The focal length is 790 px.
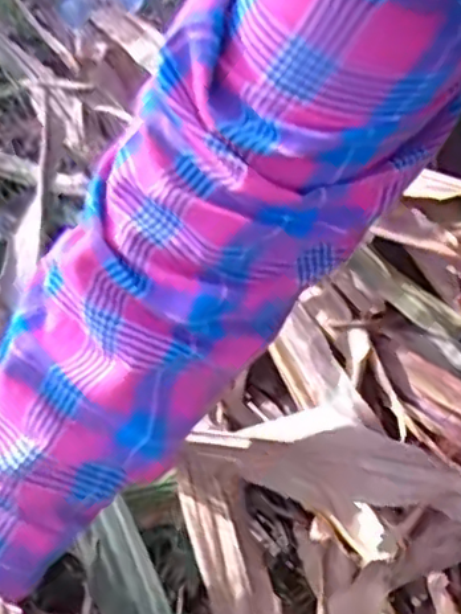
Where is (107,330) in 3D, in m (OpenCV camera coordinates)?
(-0.046, 0.009, 0.303)

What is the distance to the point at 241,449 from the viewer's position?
0.409m

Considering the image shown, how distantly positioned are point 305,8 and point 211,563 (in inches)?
11.35

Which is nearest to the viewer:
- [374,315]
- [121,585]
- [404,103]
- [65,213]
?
[404,103]

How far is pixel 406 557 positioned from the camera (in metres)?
0.372

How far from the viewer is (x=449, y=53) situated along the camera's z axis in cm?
25.4

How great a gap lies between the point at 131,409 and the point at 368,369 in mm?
226

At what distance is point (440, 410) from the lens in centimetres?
47.3

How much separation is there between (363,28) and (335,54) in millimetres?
12

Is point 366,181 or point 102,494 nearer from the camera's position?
point 366,181

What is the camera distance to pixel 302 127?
26.3 centimetres

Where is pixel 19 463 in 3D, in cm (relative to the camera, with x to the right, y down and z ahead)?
(-8.4, 6.3, 31.7)

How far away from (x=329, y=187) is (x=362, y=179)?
14 millimetres

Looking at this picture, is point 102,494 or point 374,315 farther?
point 374,315

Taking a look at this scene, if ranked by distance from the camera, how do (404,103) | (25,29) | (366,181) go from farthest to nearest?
(25,29)
(366,181)
(404,103)

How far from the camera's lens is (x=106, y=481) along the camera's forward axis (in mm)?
336

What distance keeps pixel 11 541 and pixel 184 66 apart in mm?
197

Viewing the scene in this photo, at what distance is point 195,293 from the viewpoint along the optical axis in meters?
0.302

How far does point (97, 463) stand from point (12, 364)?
0.176 feet

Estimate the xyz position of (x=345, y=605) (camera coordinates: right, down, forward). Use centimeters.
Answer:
(5.5, 14.2, 37.1)

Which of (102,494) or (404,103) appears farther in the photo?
(102,494)

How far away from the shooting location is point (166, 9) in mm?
1200

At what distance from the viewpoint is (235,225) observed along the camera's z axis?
294 millimetres
